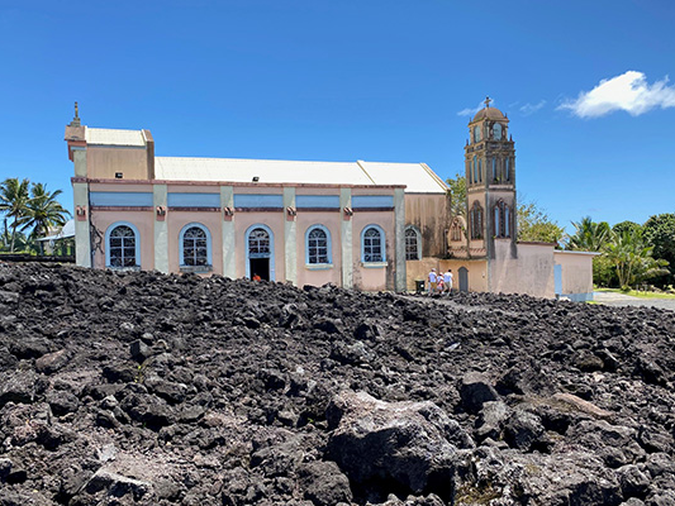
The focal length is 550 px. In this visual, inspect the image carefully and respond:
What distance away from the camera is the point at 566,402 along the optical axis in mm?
5586

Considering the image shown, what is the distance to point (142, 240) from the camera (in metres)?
20.8

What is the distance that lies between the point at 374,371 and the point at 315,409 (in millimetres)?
1698

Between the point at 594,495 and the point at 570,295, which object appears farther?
the point at 570,295

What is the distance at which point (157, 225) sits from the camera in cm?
2082

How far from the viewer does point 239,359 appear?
268 inches

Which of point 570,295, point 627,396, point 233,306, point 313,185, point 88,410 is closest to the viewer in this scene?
point 88,410

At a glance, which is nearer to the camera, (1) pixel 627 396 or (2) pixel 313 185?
(1) pixel 627 396

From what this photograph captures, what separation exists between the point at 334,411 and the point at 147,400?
180cm

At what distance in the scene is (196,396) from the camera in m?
5.44

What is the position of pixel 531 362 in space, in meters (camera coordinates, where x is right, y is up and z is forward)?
(2.51, -1.42, 7.11)

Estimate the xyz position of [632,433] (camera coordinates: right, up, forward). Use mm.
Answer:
(2599, -1590, 4834)

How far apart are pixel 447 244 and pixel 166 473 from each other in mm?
24196

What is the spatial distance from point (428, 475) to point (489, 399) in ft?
6.26

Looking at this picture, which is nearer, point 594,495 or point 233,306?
point 594,495

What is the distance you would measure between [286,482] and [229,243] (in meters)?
18.4

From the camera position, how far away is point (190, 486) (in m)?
4.01

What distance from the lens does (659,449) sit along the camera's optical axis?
188 inches

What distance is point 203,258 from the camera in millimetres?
21660

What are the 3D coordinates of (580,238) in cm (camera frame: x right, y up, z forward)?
(1669, 100, 3764)

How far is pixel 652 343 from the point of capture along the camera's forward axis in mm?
9310

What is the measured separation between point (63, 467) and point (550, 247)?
25.8m

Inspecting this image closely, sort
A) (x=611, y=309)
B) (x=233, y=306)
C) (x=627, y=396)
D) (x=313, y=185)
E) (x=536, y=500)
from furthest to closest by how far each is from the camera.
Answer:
(x=313, y=185), (x=611, y=309), (x=233, y=306), (x=627, y=396), (x=536, y=500)
